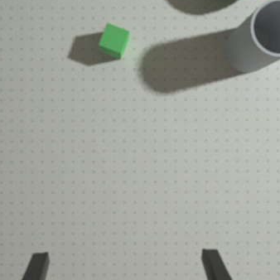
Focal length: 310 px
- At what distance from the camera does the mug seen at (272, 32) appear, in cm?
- I'd say 42.6 centimeters.
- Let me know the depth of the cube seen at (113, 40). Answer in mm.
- About 401 millimeters.
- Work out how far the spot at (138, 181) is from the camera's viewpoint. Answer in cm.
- I'd say 43.6 centimeters.
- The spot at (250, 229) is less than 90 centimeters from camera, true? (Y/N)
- Y
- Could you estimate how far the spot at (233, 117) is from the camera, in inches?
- Close to 17.4 inches.
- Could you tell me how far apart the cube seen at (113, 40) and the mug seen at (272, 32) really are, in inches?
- About 8.4 inches.
